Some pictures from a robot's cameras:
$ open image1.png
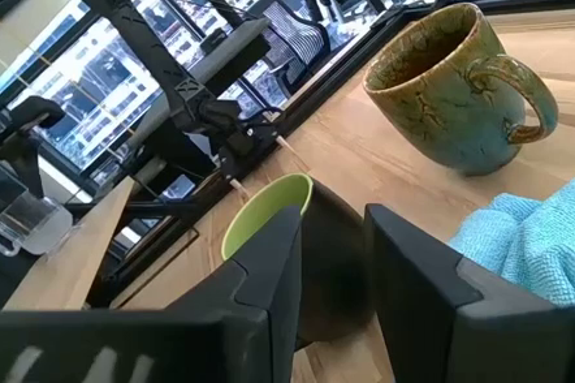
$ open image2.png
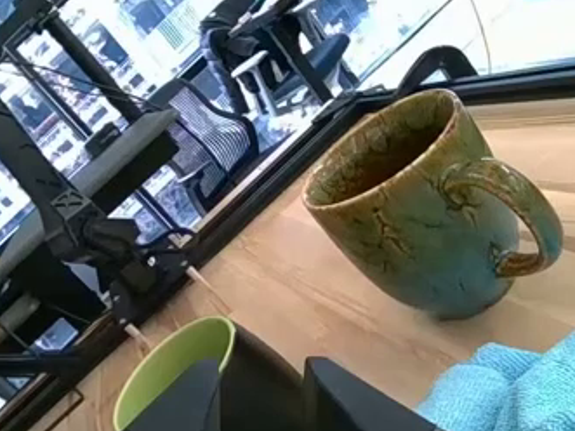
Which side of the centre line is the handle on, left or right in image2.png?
right

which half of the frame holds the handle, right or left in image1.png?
right

